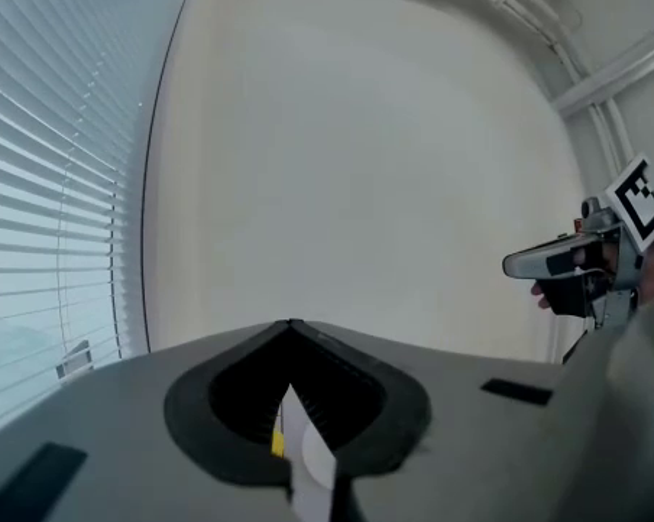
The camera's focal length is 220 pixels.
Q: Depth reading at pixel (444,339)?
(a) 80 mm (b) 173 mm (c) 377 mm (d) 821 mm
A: d
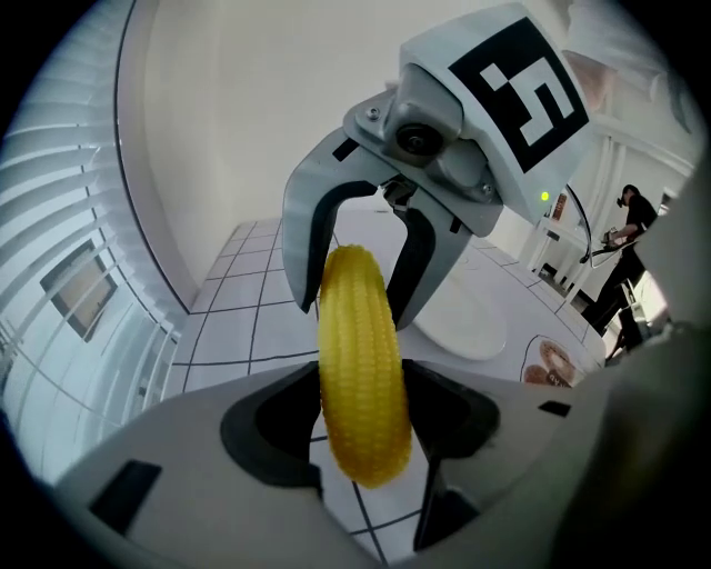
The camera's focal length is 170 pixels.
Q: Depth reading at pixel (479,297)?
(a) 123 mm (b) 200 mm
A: b
